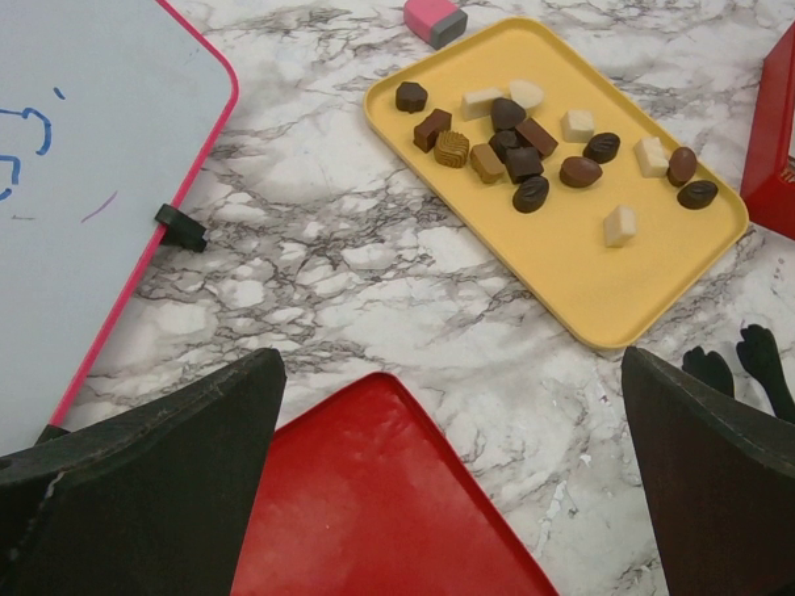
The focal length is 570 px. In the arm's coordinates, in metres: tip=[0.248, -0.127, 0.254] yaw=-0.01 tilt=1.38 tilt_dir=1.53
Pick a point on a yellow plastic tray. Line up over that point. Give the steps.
Yellow plastic tray: pixel (606, 288)
Where the gripper would land: (397, 501)
Offset right in the image ≈ 0.154 m
Offset up in the image ≈ 0.165 m
Image right, in the arm's axes = (cos(yaw), sin(yaw)) = (cos(-0.01), sin(-0.01)) = (1.000, -0.010)
Image up, in the arm's axes = (-sin(yaw), cos(yaw)) = (0.010, 1.000)
Move = offset right × image right + offset up × image up = 0.154 × (1.000, -0.010) + 0.165 × (0.010, 1.000) = (0.156, 0.163) m
Goal = tip + move = (0.248, -0.127) + (0.156, 0.163) = (0.404, 0.036) m
Length of the move = √(0.156² + 0.163²) = 0.226 m
Lined up before the move (within 0.02 m)? 0.226 ≥ 0.02, so no
